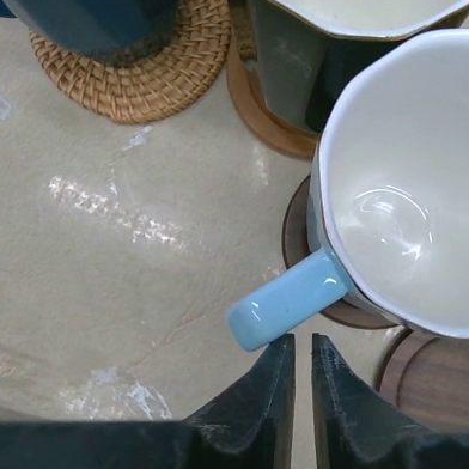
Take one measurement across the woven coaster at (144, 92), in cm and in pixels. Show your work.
Physical size ≈ 8.8 cm
Opposite edges: (57, 85), (228, 42)
Size in the image = sqrt((228 - 57)^2 + (85 - 42)^2) = 176 px
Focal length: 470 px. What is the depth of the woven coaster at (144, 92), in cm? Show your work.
Distance from the camera = focal length * physical size / size in the image = 470 * 8.8 / 176 = 23.5 cm
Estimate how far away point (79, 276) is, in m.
0.233
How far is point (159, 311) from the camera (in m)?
0.235
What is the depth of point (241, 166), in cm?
24.0
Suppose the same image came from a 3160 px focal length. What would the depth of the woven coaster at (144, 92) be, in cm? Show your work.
Distance from the camera = focal length * physical size / size in the image = 3160 * 8.8 / 176 = 158.0 cm
